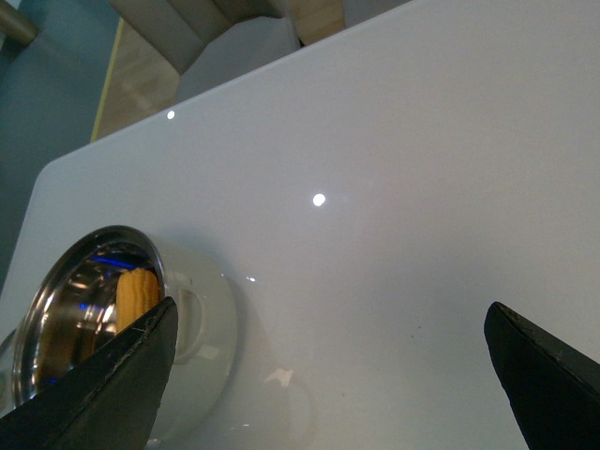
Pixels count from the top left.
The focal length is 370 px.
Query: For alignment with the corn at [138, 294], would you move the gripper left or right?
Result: Left, as far as I can tell.
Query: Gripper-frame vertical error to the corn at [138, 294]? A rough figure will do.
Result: Move the gripper 22 cm down.
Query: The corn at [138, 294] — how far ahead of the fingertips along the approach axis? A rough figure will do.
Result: 27 cm.
